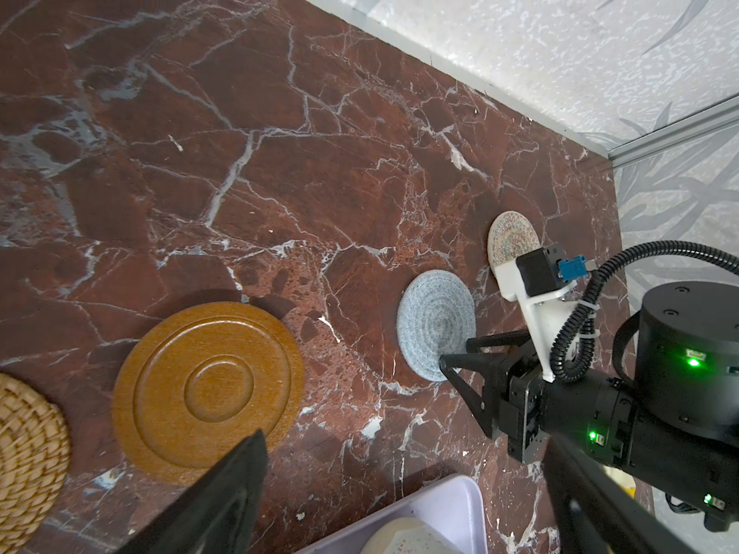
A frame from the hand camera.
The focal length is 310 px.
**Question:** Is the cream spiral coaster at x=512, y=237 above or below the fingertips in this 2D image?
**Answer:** Above

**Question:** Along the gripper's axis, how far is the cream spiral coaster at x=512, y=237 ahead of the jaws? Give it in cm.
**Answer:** 32.5 cm

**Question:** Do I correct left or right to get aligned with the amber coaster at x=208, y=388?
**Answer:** Left

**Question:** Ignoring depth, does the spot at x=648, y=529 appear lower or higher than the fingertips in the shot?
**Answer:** Lower

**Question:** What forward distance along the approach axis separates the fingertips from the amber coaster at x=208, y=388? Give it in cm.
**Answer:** 9.5 cm

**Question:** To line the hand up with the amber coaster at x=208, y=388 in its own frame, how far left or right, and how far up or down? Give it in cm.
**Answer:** 13.0 cm left, 6.9 cm down

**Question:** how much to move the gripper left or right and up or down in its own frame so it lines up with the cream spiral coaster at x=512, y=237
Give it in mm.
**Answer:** 147 mm right, 53 mm down

